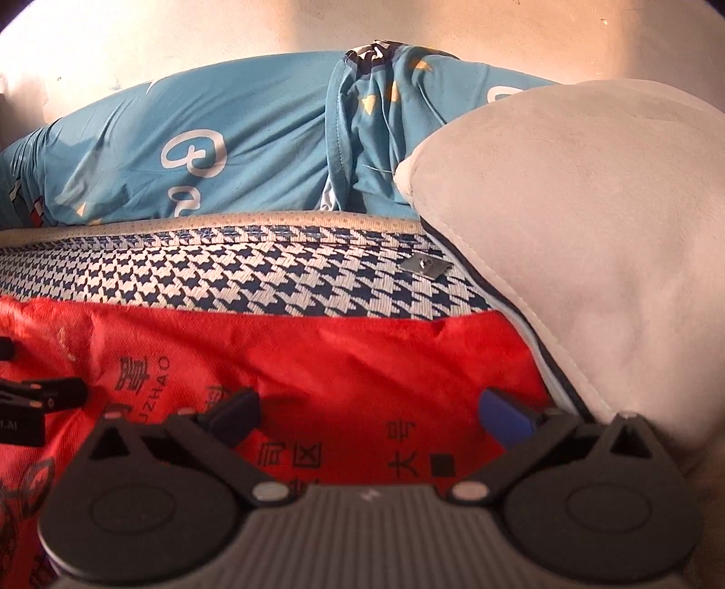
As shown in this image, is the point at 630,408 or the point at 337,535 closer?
the point at 337,535

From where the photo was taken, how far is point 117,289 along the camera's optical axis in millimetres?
217

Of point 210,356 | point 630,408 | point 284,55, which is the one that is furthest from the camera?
point 284,55

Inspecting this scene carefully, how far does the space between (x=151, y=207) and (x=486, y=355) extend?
34.6cm

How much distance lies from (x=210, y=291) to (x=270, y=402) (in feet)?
0.35

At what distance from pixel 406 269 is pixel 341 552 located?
0.21 meters

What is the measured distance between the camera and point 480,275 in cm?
16.7

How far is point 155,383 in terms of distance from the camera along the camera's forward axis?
14.9 centimetres

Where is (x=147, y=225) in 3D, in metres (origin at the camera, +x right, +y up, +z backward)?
(-0.228, 0.087, -0.285)

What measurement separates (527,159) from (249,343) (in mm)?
172

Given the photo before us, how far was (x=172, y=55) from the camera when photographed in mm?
287

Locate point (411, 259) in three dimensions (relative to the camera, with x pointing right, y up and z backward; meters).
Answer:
(0.032, 0.039, -0.250)

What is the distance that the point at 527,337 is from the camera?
147 millimetres

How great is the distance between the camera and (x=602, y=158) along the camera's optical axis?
4.36 inches

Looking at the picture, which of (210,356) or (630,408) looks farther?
(210,356)

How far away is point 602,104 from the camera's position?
0.14 m

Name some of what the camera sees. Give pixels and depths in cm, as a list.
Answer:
- grey pillow (589, 236): 10.9 cm

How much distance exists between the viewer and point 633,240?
0.306 feet
